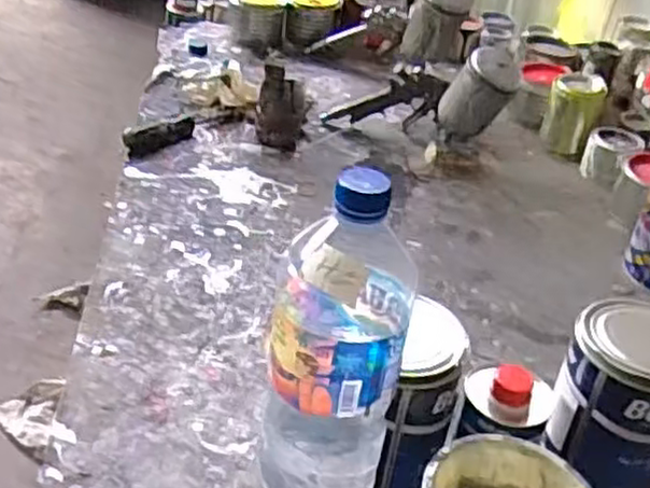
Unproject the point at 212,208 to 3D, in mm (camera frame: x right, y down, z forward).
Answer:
(-139, -44, 969)

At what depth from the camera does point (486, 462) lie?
1.997 feet

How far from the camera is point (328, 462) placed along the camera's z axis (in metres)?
0.545

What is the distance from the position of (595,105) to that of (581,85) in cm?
3.6

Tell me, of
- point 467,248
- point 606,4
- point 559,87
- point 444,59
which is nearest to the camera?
point 467,248

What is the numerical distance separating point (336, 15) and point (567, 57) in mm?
396

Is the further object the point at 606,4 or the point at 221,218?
the point at 606,4

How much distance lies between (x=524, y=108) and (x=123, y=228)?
67.7 centimetres

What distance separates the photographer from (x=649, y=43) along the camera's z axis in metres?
1.337

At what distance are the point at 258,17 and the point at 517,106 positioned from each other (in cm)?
46.3

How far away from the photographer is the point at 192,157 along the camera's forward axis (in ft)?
3.435

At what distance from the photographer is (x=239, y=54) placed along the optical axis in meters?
1.330

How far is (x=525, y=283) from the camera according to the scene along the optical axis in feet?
3.028

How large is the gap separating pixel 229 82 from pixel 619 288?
606 millimetres

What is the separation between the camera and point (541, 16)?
1.886 meters

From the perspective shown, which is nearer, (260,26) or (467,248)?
(467,248)

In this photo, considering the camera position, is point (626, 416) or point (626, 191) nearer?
point (626, 416)

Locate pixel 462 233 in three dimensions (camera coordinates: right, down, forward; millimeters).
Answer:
(174, -14, 1008)

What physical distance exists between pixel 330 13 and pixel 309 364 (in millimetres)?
1029

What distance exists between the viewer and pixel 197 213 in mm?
953

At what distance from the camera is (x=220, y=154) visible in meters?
1.069

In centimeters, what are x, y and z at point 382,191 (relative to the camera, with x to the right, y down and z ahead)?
(3.2, -2.9, 43.8)

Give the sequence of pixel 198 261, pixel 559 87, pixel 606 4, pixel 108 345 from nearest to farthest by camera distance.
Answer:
pixel 108 345, pixel 198 261, pixel 559 87, pixel 606 4
